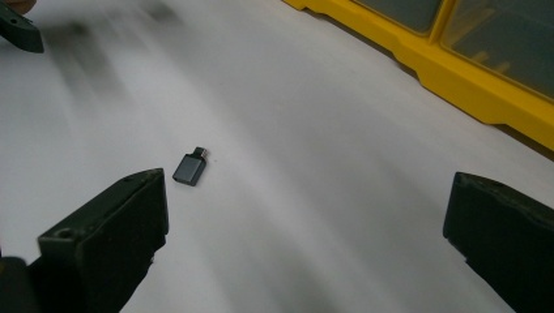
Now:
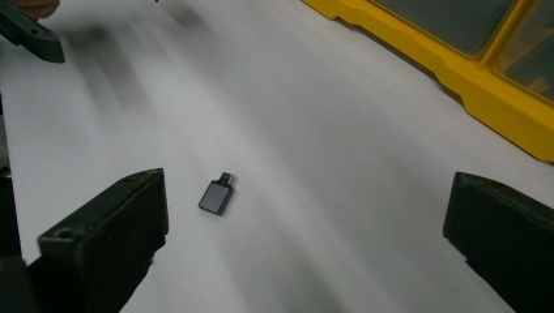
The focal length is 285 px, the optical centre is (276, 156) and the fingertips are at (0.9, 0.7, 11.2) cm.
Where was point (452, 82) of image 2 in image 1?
[407, 59]
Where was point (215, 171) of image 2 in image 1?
[188, 145]
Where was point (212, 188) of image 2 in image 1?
[185, 161]
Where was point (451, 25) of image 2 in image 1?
[402, 6]
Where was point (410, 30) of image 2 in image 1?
[369, 14]
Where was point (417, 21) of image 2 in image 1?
[373, 5]
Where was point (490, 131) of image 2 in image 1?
[441, 100]
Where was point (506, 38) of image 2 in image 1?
[448, 14]
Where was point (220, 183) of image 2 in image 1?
[193, 156]
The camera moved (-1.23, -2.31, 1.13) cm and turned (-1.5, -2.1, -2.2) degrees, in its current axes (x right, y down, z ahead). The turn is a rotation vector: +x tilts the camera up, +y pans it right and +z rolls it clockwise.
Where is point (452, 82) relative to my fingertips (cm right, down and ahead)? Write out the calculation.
Match in image 1: (407, 59)
Lens distortion: small
Corrected for the turn = (407, 59) rotated by (1.5, 2.1, 2.2) degrees = (425, 54)
Parallax in y = 54 - 82 = -28 px
Pixels from centre = 54 - 156 = -102 px
Depth = (focal length * move down - pixels from centre * move ahead) / parallax = (285 * (-2.31) - (-102) * 1.13) / (-28) = (-658.35 - (-115.26)) / (-28) = -543.09 / (-28) = 19.4 cm
Right of the camera = (x - centre x) * depth / focal length = (452 - 276) * 19.4 / 285 = 12.0 cm
Down from the camera = (y - centre y) * depth / focal length = (82 - 156) * 19.4 / 285 = -5.0 cm
From the fingertips = (right, down, depth) - fingertips = (12.0, -5.0, 19.4) - (0.9, 0.7, 11.2) = (11.1, -5.7, 8.2) cm
Is that point where the fingertips would close? no
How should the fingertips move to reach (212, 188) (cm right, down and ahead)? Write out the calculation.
Match in image 1: (185, 161)
Lens distortion: small
Corrected for the turn = (185, 161) rotated by (1.5, 2.1, 2.2) degrees = (196, 150)
Parallax in y = 150 - 188 = -38 px
Pixels from centre = 150 - 156 = -6 px
Depth = (focal length * move down - pixels from centre * move ahead) / parallax = (285 * (-2.31) - (-6) * 1.13) / (-38) = (-658.35 - (-6.78)) / (-38) = -651.57 / (-38) = 17.1 cm
Right of the camera = (x - centre x) * depth / focal length = (212 - 276) * 17.1 / 285 = -3.8 cm
Down from the camera = (y - centre y) * depth / focal length = (188 - 156) * 17.1 / 285 = 1.9 cm
From the fingertips = (right, down, depth) - fingertips = (-3.8, 1.9, 17.1) - (0.9, 0.7, 11.2) = (-4.7, 1.2, 5.9) cm
Is that point where the fingertips would close? no
